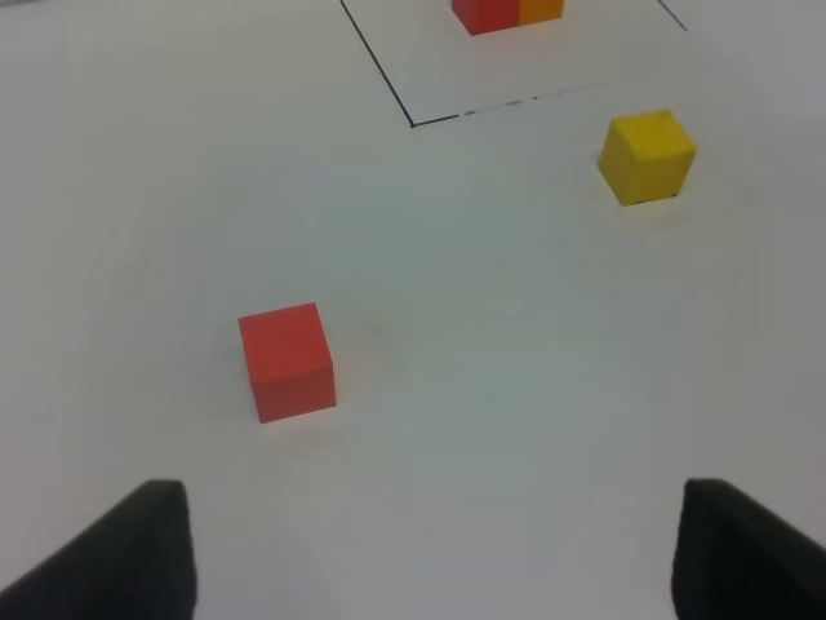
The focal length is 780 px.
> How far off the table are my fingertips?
24.3 cm.
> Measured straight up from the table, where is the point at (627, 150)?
3.5 cm.
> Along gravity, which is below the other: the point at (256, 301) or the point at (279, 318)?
The point at (256, 301).
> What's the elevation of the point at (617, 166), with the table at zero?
1.7 cm.
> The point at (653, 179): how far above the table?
2.2 cm.
